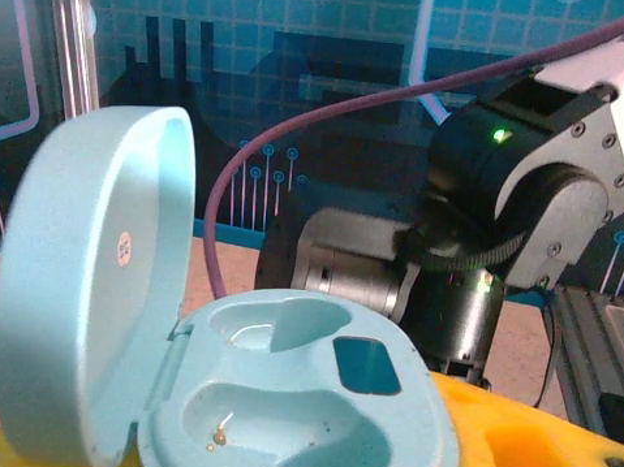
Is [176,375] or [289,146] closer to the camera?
[176,375]

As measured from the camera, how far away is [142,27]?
2.299ft

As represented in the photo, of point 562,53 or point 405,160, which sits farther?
point 405,160

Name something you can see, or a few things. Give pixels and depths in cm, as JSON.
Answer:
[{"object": "charging case", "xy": [296, 424], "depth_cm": 6.5}]

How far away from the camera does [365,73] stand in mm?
653

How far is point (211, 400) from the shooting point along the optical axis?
2.56 inches

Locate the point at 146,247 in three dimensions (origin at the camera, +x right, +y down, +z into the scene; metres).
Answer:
(-0.029, 0.002, 0.087)

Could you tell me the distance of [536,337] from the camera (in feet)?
1.965

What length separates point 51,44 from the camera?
701mm

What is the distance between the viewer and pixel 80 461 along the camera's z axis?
0.171ft

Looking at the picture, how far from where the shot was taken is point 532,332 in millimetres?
609

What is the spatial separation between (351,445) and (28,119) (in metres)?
0.775

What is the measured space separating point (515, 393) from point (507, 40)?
15.57 inches

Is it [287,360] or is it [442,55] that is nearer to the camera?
[287,360]

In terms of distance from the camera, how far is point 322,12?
633mm

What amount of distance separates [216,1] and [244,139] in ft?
0.626

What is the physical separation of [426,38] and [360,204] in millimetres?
467

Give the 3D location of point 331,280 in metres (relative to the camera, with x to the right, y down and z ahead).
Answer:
(0.008, 0.020, 0.221)
